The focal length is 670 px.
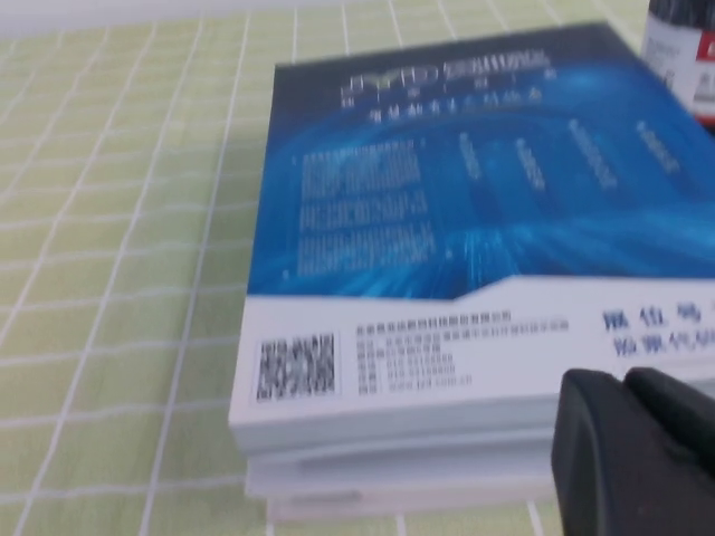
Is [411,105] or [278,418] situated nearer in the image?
[278,418]

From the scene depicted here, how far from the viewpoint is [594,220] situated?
276 mm

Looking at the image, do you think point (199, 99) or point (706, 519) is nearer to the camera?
point (706, 519)

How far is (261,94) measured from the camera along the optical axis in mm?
543

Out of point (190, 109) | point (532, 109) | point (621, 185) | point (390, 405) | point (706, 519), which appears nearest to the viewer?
point (706, 519)

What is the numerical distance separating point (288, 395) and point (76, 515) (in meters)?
0.107

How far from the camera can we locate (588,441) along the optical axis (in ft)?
0.306

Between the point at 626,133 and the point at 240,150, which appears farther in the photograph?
the point at 240,150

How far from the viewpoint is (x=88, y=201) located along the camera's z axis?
443 mm

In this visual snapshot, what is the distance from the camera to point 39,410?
308 millimetres

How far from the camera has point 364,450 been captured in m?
0.233

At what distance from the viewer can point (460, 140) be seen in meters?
0.337

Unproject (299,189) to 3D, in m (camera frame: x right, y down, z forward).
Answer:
(-0.024, -0.042, 0.323)

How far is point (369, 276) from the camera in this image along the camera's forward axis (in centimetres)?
26.8

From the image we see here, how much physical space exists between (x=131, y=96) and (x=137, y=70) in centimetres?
5.3

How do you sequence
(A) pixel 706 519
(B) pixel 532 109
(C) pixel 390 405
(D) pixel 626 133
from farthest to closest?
(B) pixel 532 109
(D) pixel 626 133
(C) pixel 390 405
(A) pixel 706 519

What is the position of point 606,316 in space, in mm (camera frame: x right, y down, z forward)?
(89, 14, 237)

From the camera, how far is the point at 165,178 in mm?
456

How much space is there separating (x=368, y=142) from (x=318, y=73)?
3.67 inches

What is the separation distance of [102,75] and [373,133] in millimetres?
358

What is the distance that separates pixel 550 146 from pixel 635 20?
13.61 inches

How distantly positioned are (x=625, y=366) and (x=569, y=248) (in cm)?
6.0

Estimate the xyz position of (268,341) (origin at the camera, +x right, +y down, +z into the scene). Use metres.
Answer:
(-0.030, 0.024, 0.248)
